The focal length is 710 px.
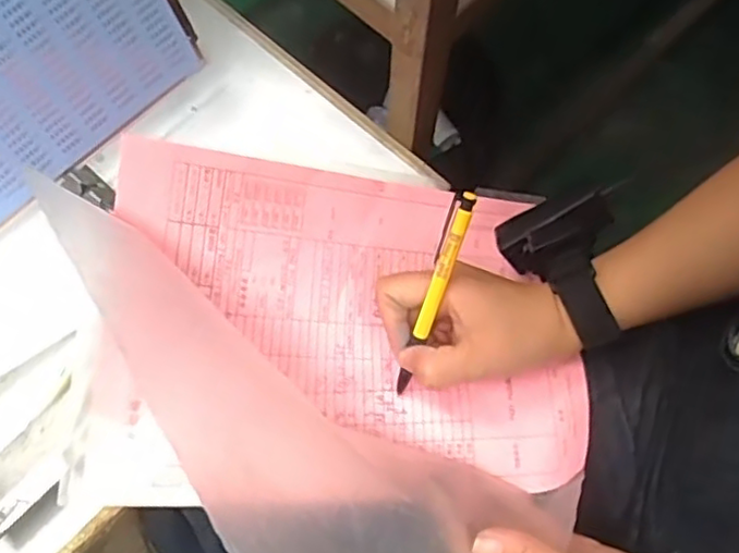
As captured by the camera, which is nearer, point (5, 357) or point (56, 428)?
point (56, 428)

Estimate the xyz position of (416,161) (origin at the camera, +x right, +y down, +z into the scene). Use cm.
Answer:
(3.4, -8.2, 50.6)

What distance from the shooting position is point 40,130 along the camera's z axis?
1.481 ft

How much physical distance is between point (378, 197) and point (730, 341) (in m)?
0.23

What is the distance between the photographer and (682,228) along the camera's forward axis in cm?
39.8

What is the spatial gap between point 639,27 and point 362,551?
115.6 centimetres

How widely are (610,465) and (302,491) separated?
0.23 metres

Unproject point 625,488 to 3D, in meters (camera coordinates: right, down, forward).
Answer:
(0.159, 0.132, 0.442)

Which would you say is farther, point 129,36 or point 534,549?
point 129,36

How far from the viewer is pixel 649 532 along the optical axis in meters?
0.42

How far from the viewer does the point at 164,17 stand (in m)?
0.47

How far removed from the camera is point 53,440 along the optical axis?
0.40 meters

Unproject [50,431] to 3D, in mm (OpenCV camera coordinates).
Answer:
(-182, 89, 405)

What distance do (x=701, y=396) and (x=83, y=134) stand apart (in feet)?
1.38

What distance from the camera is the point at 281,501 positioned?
0.29 meters

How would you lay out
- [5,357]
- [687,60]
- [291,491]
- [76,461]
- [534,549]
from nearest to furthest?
[291,491]
[534,549]
[76,461]
[5,357]
[687,60]

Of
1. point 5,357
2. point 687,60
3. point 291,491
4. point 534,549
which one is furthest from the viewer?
point 687,60

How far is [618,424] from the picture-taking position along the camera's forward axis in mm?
431

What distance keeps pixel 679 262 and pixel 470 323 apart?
4.84 inches

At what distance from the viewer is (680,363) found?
426mm

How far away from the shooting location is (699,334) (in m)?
0.42

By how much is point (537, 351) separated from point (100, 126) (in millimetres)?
321
